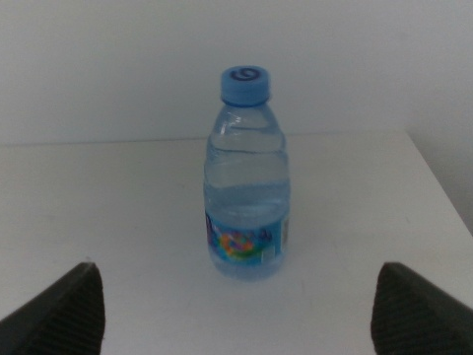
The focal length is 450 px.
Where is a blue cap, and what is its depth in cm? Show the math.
Location: (246, 78)
Opposite edges: (221, 86), (268, 86)
Apparent size = 268 − 221 = 47 px
Physical size ≈ 3.1 cm
Distance = focal length × physical size / apparent size = 450 × 3.1 / 47 = 29.7 cm
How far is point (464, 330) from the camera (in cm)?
8.2
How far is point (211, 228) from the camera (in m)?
0.348
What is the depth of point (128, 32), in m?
0.493
